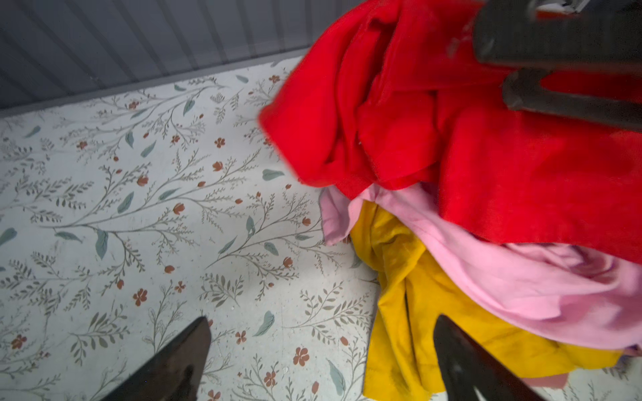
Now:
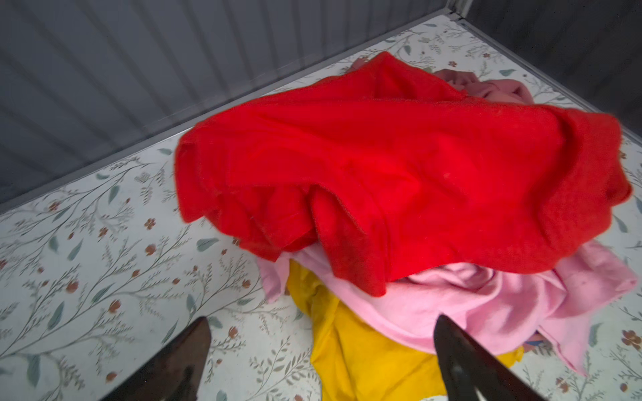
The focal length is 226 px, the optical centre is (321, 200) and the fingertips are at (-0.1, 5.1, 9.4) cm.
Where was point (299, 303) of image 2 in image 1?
[361, 251]
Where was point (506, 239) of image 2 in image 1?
out of view
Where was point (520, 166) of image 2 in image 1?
out of view
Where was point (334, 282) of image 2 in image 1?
[424, 231]
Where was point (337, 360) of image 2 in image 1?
[402, 311]
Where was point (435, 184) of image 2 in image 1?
[588, 145]
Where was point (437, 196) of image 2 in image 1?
[586, 160]
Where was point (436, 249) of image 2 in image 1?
[556, 221]
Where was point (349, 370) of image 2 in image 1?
[413, 325]
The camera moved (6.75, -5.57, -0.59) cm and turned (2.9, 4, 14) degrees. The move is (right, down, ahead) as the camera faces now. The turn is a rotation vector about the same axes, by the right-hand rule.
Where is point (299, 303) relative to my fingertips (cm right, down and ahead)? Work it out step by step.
Same point in image 1: (361, 251)
Lens distortion: small
Without the rotation = (361, 251) rotated by (-2.9, -4, -14) degrees = (358, 253)
Shift in x = 358 - 299 = 59 px
Pixels from centre = 358 - 321 = 37 px
Depth = (focal length * move right - pixels from centre * move ahead) / shift = (226 * 6.75 - 37 * (-0.59)) / 59 = (1525.5 - (-21.83)) / 59 = 1547.33 / 59 = 26.2 cm
Right of the camera ~ -2.5 cm
Down from the camera ~ 11.3 cm
From the fingertips = (right, down, depth) - fingertips = (-2.5, 11.3, 26.2) - (-0.1, 5.1, 9.4) = (-2.4, 6.2, 16.8) cm
Would the fingertips close on that exact spot? no
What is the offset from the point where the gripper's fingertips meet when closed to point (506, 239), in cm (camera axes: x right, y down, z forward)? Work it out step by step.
Same point in image 1: out of view, so can't triangulate
Depth by eye ~ 16.4 cm
Right of the camera ~ 13.5 cm
Down from the camera ~ 2.7 cm
From the fingertips = (right, down, depth) - fingertips = (13.5, 2.7, 16.4) - (-0.1, 5.1, 9.4) = (13.6, -2.4, 7.0) cm
Would the fingertips close on that exact spot? no
